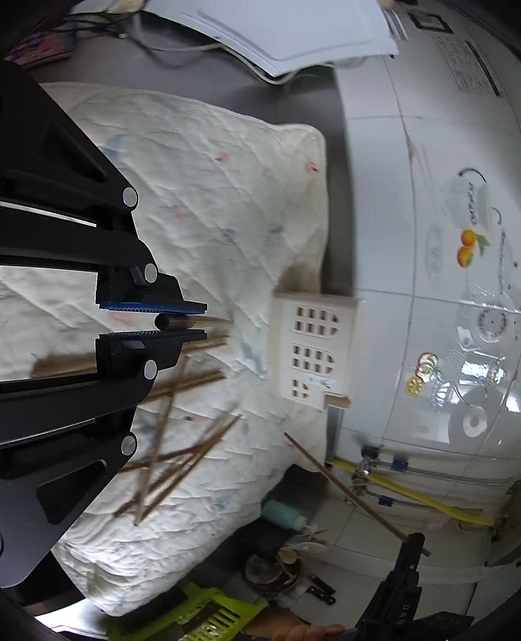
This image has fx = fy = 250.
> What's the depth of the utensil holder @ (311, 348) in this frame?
approximately 373 millimetres
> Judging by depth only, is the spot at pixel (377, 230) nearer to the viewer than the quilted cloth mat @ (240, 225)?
no
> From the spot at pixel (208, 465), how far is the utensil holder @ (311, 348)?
approximately 242 millimetres
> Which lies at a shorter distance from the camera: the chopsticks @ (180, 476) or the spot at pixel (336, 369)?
the chopsticks @ (180, 476)
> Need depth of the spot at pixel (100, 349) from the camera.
approximately 62 millimetres
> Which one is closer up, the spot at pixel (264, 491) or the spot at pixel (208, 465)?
the spot at pixel (208, 465)
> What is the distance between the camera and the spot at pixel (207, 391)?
approximately 308 millimetres
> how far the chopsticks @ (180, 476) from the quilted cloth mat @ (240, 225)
approximately 348 millimetres
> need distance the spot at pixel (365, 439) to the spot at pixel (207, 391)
approximately 418 millimetres
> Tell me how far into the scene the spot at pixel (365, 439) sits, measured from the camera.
approximately 503 millimetres
